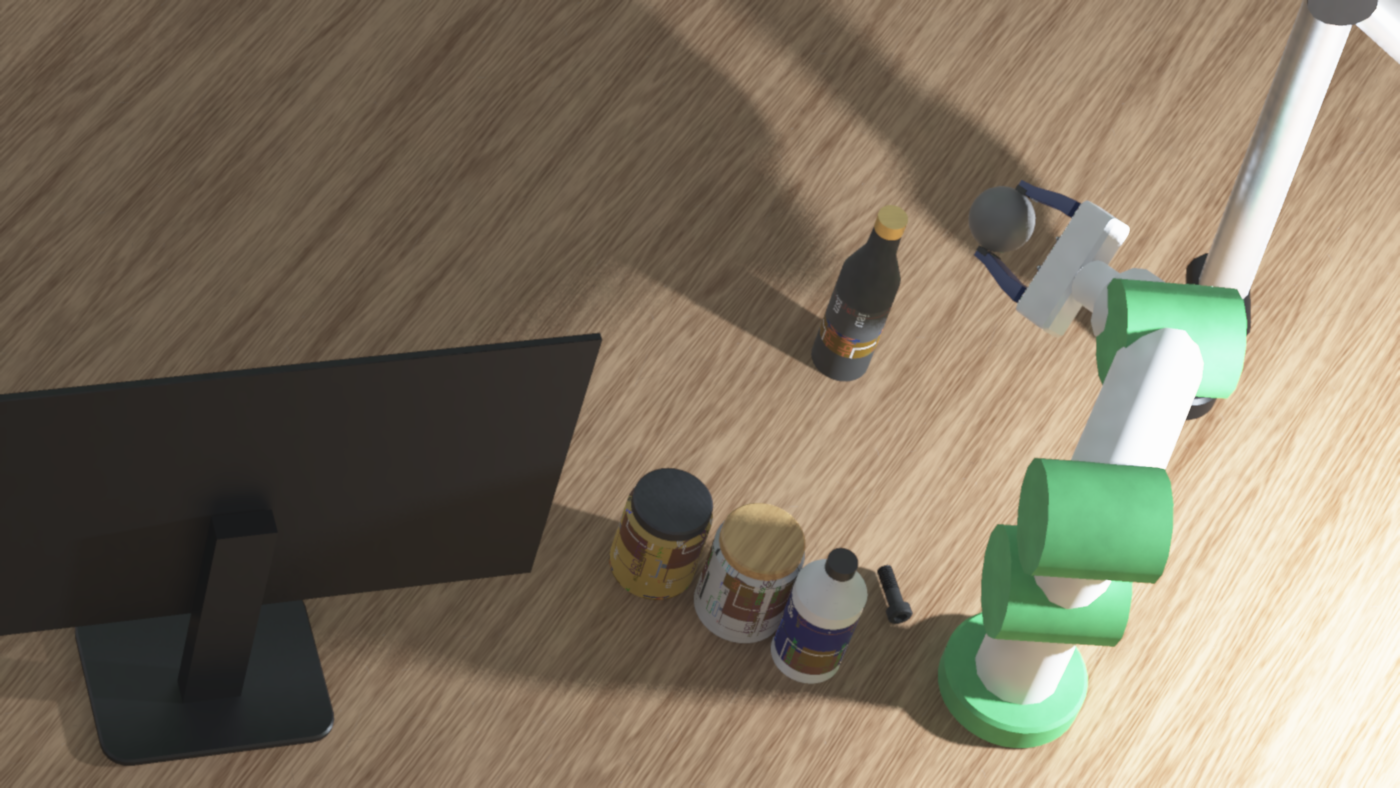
Query: Find the distance between the jar at pixel column 750, row 573 and the monitor at pixel column 267, row 521. I need it in feet.
Result: Going straight from the jar at pixel column 750, row 573 to the monitor at pixel column 267, row 521 covers 1.7 ft.
Query: Say the depth of the bottle at pixel column 820, row 618. I need it in feet.
Result: Looking through the camera, the bottle at pixel column 820, row 618 is about 14.3 ft away.
Query: Compute the depth of the jar at pixel column 750, row 573 in camera coordinates. I need it in feet.
Result: The picture puts the jar at pixel column 750, row 573 at a depth of 14.3 ft.
Query: So how far away from us is the monitor at pixel column 267, row 521 in this picture? I need it in feet.
Result: The monitor at pixel column 267, row 521 has a depth from the camera of 13.4 ft.
